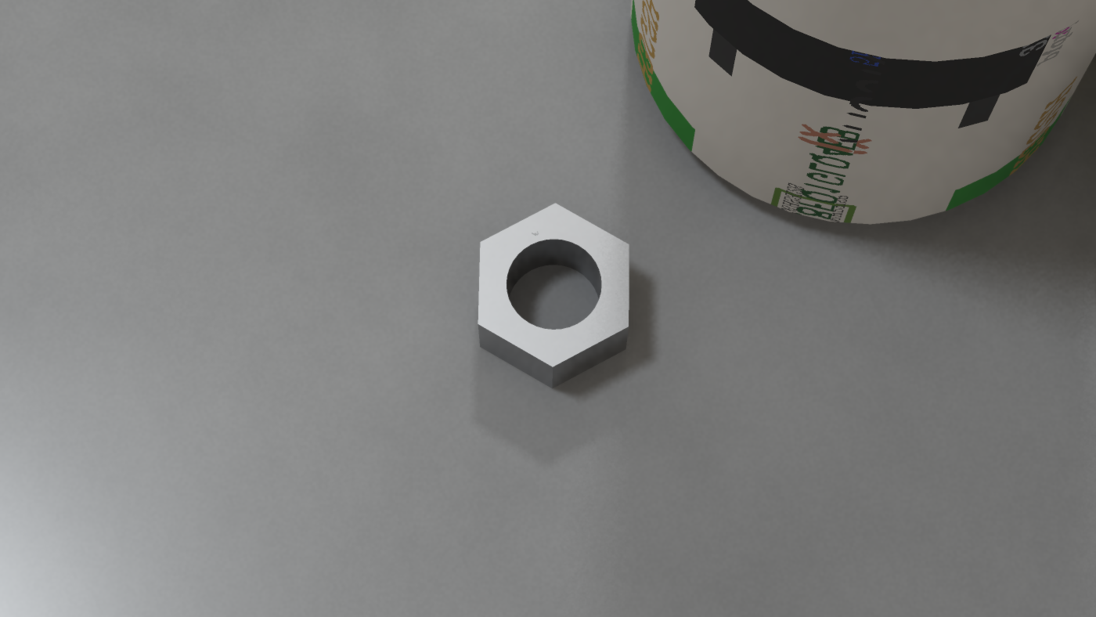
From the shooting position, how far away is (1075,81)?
1.246 feet

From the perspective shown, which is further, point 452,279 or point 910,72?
point 452,279

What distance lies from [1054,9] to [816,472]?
101mm

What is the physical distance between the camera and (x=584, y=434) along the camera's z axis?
0.398m

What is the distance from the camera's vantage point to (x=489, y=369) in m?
0.401

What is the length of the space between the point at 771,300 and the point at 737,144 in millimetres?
32

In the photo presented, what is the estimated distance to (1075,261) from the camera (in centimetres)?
40.8

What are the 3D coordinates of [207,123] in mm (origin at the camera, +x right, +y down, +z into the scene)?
(-62, -34, 415)

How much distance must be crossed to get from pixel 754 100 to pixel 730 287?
4.7 cm

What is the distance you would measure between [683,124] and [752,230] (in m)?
0.024

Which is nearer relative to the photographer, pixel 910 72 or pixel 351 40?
pixel 910 72

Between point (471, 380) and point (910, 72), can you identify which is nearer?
point (910, 72)

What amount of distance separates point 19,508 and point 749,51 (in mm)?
148

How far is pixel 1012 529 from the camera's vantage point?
393 mm

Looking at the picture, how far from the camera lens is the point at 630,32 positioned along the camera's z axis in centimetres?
42.1

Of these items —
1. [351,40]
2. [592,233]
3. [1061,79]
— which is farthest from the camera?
[351,40]

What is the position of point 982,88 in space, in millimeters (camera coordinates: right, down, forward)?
(66, -34, 350)

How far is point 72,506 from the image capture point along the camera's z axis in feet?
1.291

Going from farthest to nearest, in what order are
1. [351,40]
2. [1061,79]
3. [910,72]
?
[351,40] > [1061,79] > [910,72]

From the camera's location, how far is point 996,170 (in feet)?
1.295

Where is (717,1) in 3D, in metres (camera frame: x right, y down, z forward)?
(0.026, -0.047, 0.349)

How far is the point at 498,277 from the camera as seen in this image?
39.2 cm

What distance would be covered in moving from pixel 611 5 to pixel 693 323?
0.063m
